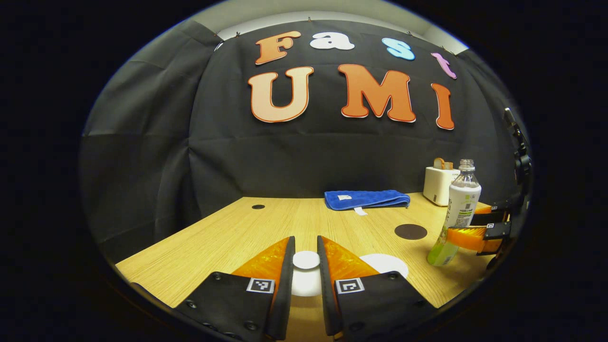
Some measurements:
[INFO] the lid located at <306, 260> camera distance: 10.3 centimeters
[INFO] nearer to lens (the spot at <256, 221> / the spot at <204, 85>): the spot at <256, 221>
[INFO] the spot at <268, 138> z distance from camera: 60.8 centimeters
